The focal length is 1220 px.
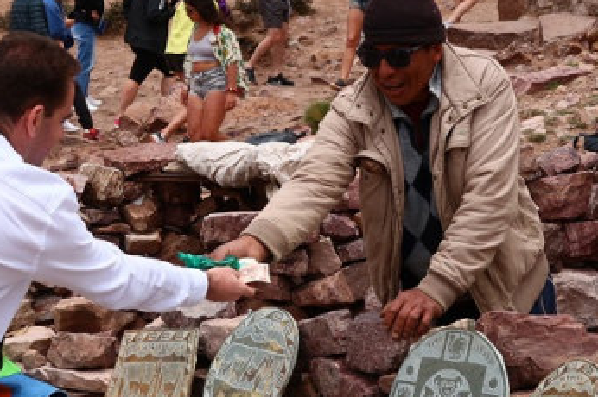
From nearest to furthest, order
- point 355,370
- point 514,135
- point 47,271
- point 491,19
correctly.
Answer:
point 47,271 < point 514,135 < point 355,370 < point 491,19

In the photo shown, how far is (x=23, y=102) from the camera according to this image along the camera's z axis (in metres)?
3.23

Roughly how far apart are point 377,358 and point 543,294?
0.75 m

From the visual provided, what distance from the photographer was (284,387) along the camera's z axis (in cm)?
542

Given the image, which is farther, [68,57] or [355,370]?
[355,370]

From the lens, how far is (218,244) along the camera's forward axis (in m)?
6.83

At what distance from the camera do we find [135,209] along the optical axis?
8.71 m

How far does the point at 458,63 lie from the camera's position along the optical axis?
455 centimetres

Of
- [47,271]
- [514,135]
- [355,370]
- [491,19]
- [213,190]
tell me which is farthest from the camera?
[491,19]

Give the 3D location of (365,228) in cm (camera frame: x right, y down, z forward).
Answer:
(26, 12, 477)

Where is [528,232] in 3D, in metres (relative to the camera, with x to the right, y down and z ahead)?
(0.88, 0.13, 4.68)

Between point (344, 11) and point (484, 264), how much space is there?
1652 centimetres

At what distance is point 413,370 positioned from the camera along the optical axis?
479 centimetres

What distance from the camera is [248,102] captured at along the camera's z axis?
46.6ft

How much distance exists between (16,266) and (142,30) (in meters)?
8.86

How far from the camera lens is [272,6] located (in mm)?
13358

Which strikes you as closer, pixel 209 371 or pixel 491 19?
pixel 209 371

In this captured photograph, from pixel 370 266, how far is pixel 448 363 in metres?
0.49

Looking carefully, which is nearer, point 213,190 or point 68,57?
point 68,57

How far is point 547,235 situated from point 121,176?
3.03 meters

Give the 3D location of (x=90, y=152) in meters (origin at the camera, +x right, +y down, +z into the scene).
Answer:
(-2.15, -0.48, 12.73)

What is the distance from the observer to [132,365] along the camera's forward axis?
19.8ft

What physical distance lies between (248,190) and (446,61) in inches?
144
